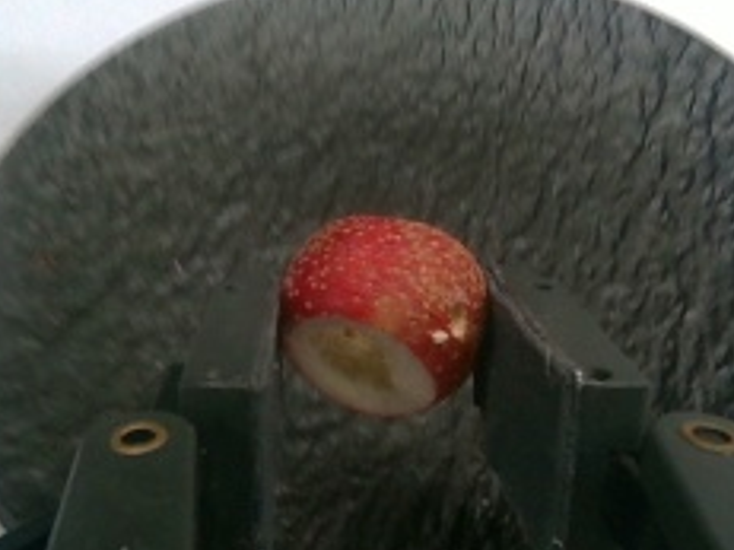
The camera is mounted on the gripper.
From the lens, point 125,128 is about 20.1cm away.
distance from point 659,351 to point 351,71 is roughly 12.3cm
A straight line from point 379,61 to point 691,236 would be 10.4cm long.
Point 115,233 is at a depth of 18.1cm.
